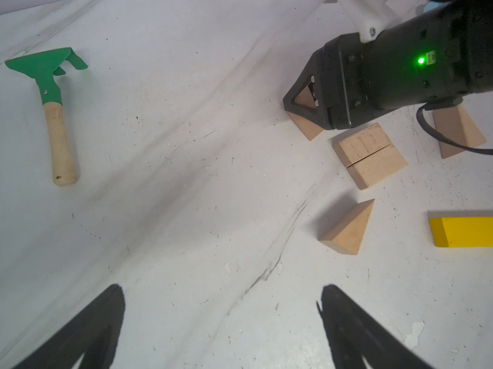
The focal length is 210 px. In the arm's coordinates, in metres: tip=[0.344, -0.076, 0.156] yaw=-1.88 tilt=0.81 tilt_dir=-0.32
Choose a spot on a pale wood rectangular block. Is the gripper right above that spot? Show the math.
Pale wood rectangular block: at (358, 146)
Where the gripper would land: (223, 274)
Gap right in the picture ≈ 0.158 m
Gap up in the picture ≈ 0.131 m
Picture right, in the arm's axes = (cos(yaw), sin(yaw)) = (cos(-1.88), sin(-1.88)) = (-0.304, -0.953)
Picture up, in the arm's axes = (-sin(yaw), cos(yaw)) = (0.953, -0.304)
Move = gap right × picture right + gap up × picture up = 0.158 × (-0.304, -0.953) + 0.131 × (0.953, -0.304) = (0.077, -0.190) m
Target = tip + move = (0.344, -0.076) + (0.077, -0.190) = (0.421, -0.266) m
Length of the move = √(0.077² + (-0.190)²) = 0.205 m
Lined up (within 0.02 m)? 0.205 ≥ 0.02, so no
